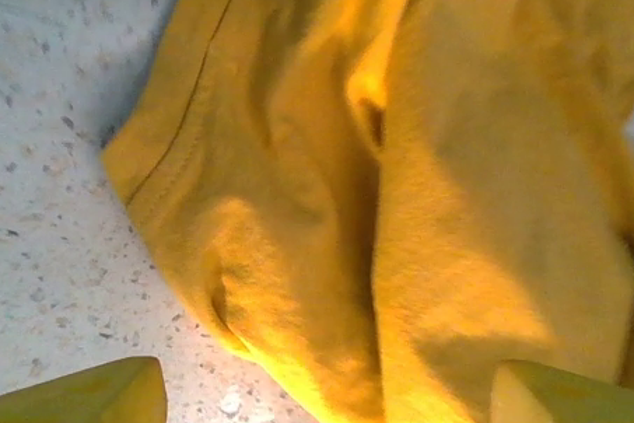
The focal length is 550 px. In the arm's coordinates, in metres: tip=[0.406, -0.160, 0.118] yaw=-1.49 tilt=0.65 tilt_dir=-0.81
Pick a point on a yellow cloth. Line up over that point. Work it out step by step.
Yellow cloth: pixel (372, 167)
Where the gripper would land: (186, 281)
Error right in the image ≈ 0.070 m
Error up in the image ≈ 0.033 m
Image right, in the arm's axes = (cos(yaw), sin(yaw)) = (cos(-1.49), sin(-1.49)) = (0.081, -0.997)
Image up, in the arm's axes = (-sin(yaw), cos(yaw)) = (0.997, 0.081)
Move = error right × image right + error up × image up = 0.070 × (0.081, -0.997) + 0.033 × (0.997, 0.081) = (0.039, -0.067) m
Target = tip + move = (0.406, -0.160) + (0.039, -0.067) = (0.445, -0.227) m
Distance to move = √(0.039² + (-0.067)²) = 0.078 m
Lined up already (within 0.02 m)? 0.078 ≥ 0.02, so no
